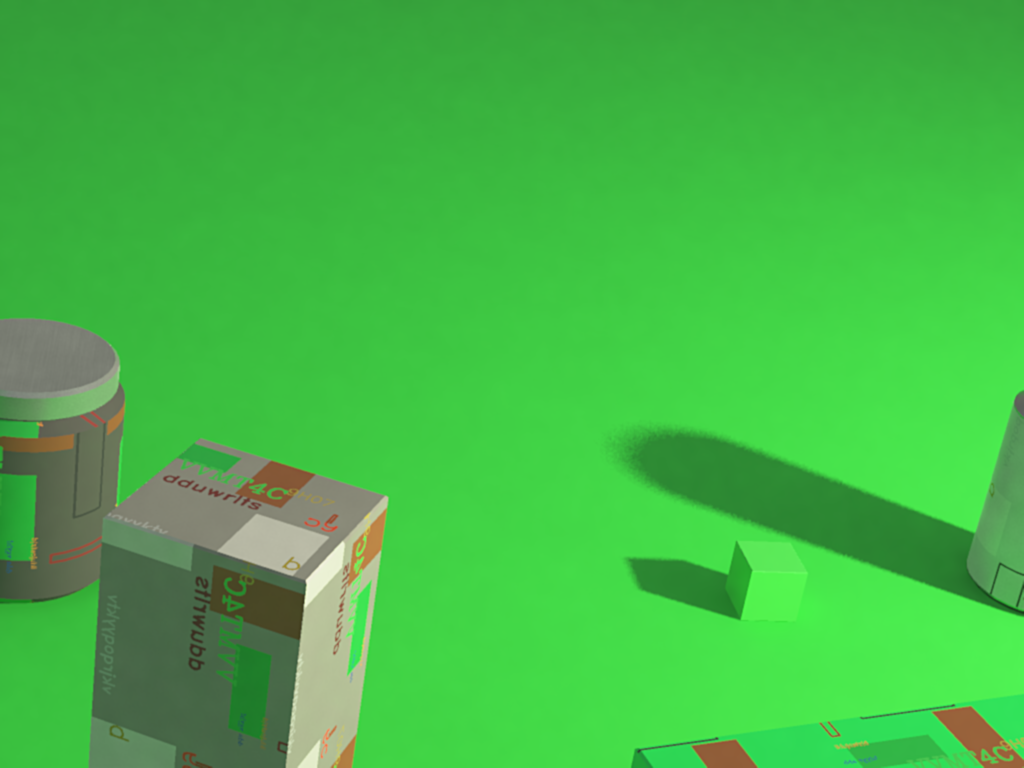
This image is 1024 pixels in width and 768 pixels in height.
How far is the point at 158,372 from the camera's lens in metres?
1.119

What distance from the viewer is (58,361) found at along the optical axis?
867mm

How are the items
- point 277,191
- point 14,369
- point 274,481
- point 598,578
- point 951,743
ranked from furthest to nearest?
point 277,191
point 598,578
point 14,369
point 274,481
point 951,743

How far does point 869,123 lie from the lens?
1806 millimetres

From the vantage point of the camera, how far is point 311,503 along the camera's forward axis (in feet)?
2.006

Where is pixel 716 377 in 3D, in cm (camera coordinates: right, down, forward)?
(13.4, -0.4, 122.9)

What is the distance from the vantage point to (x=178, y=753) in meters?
0.612

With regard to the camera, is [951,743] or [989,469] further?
[989,469]

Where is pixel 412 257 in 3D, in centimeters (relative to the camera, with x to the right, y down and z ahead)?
(-7.1, -9.0, 133.7)

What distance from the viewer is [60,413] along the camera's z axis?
0.845 meters

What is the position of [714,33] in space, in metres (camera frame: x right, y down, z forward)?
(0.218, -0.378, 2.028)

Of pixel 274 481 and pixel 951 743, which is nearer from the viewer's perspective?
pixel 951 743

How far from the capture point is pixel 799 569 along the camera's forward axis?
960mm

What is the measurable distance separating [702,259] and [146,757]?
869 millimetres

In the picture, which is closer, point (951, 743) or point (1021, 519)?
point (951, 743)

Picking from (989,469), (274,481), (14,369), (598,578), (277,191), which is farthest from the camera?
(277,191)

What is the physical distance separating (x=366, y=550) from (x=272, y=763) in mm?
74

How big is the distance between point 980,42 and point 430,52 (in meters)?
0.721

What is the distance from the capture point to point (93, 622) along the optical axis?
880mm

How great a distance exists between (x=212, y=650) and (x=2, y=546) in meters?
0.306

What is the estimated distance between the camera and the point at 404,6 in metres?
1.942

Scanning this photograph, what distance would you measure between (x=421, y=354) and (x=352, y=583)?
1.930 feet

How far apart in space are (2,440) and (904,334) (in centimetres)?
71.7
